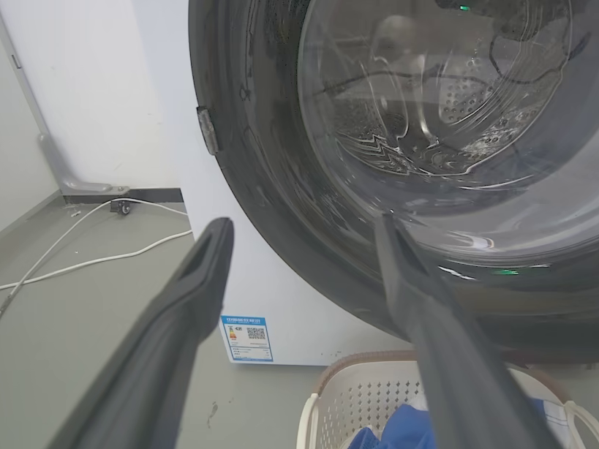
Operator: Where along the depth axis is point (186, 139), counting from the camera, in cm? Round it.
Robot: 39cm, roughly.
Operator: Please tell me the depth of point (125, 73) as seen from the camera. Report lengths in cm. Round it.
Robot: Maybe 94cm.
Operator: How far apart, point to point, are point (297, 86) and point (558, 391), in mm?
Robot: I get 452mm.
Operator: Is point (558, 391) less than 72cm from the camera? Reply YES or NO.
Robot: YES.
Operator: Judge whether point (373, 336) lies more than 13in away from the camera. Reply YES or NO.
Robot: YES.
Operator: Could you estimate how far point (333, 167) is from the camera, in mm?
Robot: About 406mm.
